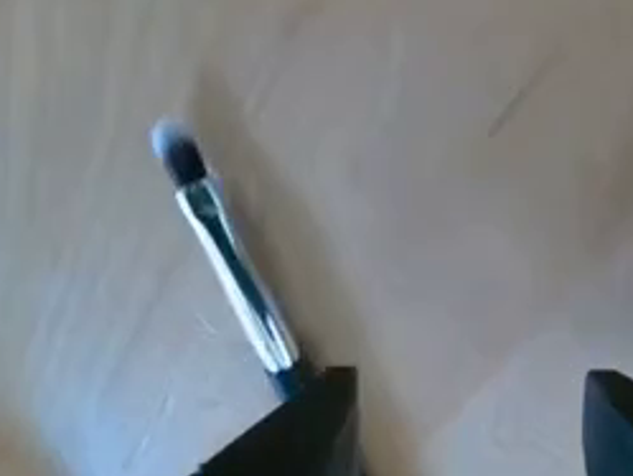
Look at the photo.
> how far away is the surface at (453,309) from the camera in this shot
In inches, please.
4.4 in
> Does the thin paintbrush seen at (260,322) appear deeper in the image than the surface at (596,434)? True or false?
true
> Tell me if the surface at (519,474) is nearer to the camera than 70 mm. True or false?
false
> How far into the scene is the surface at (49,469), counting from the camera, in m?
0.154 m
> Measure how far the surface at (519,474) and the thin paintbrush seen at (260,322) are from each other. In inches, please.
1.9 in
